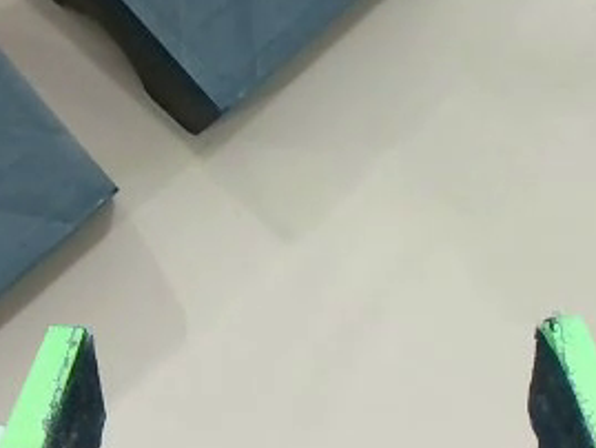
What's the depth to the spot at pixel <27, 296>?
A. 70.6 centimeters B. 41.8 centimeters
B. 41.8 centimeters

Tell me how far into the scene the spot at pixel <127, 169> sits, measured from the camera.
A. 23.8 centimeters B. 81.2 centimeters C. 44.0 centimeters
C. 44.0 centimeters

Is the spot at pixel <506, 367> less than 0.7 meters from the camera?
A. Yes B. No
A. Yes

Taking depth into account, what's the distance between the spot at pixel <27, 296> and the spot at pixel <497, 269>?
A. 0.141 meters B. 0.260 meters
B. 0.260 meters

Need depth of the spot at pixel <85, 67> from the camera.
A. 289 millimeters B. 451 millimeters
B. 451 millimeters

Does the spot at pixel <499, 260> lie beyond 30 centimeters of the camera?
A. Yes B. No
A. Yes

